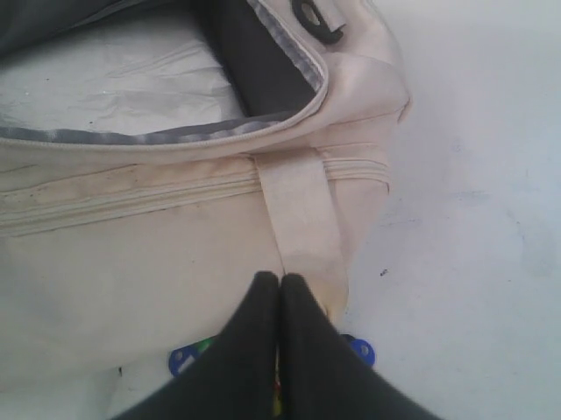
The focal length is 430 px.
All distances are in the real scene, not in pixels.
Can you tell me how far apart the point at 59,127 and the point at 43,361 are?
163 millimetres

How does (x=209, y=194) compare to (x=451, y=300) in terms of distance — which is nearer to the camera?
(x=209, y=194)

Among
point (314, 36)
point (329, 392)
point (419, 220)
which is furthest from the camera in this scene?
point (419, 220)

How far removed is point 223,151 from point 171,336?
11.9 cm

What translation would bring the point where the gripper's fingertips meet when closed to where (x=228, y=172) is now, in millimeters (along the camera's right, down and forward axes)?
(-30, -44, 139)

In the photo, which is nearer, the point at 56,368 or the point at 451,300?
the point at 56,368

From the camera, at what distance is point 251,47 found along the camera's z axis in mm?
328

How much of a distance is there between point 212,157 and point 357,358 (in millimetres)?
171

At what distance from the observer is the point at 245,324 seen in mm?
87

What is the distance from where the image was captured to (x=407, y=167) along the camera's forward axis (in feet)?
1.285

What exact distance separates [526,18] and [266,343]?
1.741 ft

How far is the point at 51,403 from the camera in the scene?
29.9cm

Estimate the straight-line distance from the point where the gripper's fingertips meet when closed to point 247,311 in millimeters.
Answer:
29

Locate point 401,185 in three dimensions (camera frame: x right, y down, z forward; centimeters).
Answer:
(10.8, -0.7, 38.3)

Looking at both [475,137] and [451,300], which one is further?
[475,137]

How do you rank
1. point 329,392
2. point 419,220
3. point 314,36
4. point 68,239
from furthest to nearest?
point 419,220, point 314,36, point 68,239, point 329,392

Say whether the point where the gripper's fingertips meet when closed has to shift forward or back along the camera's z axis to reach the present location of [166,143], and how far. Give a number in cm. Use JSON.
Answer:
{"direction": "forward", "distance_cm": 9.9}

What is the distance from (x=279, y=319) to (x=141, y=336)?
0.191 meters

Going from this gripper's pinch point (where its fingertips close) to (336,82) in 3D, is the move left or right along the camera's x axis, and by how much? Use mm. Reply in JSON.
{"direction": "right", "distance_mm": 34}

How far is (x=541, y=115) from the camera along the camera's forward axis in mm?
416

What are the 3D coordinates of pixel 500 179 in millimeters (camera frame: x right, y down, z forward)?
(195, -11, 383)

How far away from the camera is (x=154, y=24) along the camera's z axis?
0.378m

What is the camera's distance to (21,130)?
203mm

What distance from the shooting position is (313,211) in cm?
25.5

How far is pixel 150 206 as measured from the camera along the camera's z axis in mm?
256

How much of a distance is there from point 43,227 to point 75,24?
7.65 inches

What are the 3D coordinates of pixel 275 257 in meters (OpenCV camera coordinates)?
(-0.002, 0.040, 0.264)
